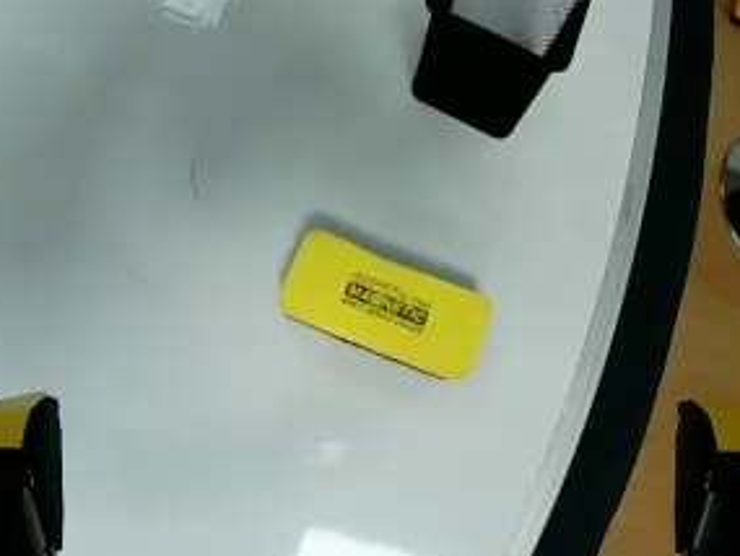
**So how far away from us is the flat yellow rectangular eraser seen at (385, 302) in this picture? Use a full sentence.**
The flat yellow rectangular eraser seen at (385, 302) has a depth from the camera of 28.9 centimeters.

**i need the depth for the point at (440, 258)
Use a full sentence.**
Along the camera's viewing axis, the point at (440, 258) is 32.2 centimeters out.

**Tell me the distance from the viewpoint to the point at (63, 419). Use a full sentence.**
In camera coordinates, the point at (63, 419) has a depth of 29.3 centimeters.

